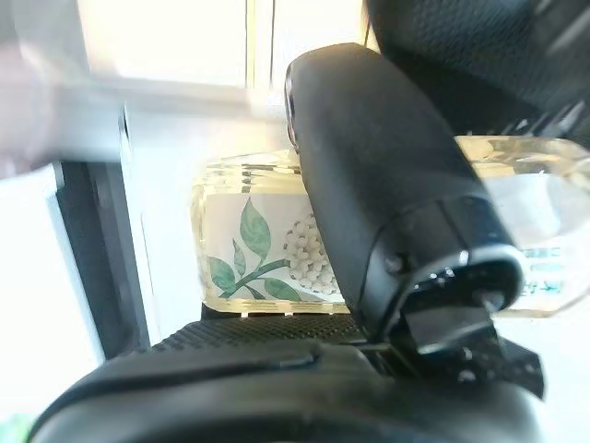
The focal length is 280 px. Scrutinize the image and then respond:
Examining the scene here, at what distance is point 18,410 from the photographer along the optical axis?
38.7 cm

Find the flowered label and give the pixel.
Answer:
[249, 249]
